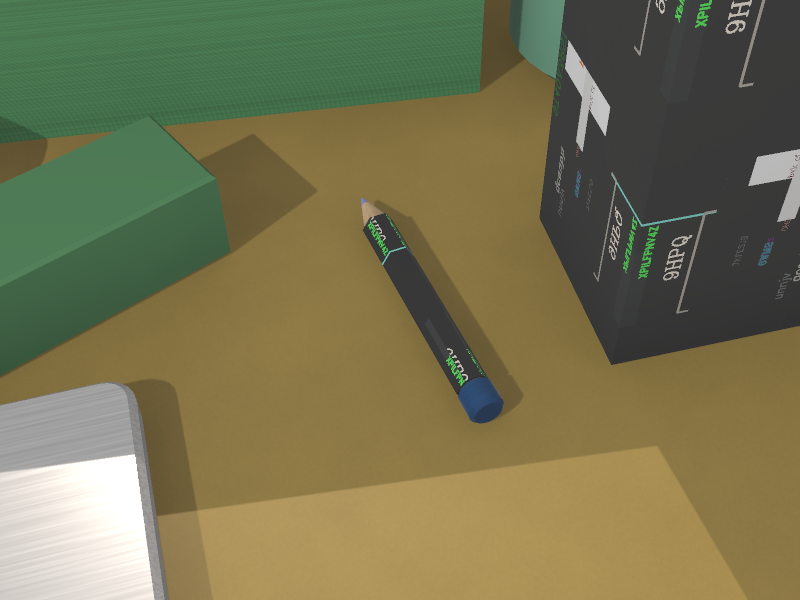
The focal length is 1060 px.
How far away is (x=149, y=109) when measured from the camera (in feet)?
1.20

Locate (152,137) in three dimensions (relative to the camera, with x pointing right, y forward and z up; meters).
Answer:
(-0.074, 0.316, 0.049)

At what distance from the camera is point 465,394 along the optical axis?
0.28 metres

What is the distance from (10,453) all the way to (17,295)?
0.04 metres

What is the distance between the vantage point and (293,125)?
370 millimetres

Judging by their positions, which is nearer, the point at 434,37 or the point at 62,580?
the point at 62,580

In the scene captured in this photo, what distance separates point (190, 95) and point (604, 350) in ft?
0.55

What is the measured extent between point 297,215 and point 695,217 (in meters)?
0.13

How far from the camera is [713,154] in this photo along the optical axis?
24.4 centimetres

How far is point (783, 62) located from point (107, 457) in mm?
184

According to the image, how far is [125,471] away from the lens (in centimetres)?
26.1

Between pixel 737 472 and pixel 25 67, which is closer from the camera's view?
pixel 737 472

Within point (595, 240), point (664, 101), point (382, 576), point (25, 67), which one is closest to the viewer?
point (664, 101)

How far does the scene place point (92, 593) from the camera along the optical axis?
240 mm

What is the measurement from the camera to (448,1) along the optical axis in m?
0.35

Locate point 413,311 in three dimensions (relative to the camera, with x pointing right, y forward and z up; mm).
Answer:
(4, 303, -3)

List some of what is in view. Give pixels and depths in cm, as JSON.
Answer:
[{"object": "pencil", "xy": [432, 317], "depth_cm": 29.7}]

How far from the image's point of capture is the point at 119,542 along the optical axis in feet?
0.81
